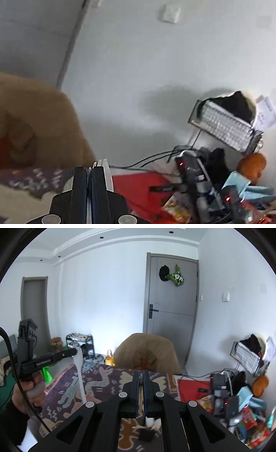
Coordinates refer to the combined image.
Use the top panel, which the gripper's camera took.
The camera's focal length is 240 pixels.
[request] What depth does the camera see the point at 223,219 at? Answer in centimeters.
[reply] 52.6 centimeters
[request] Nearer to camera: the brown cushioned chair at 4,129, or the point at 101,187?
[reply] The point at 101,187
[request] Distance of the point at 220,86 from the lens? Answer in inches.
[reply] 36.0 inches
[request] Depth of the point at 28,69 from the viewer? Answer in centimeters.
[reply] 153.0 centimeters
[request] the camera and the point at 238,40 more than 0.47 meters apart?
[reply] Yes
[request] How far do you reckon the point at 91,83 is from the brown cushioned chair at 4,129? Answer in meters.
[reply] 0.913 meters
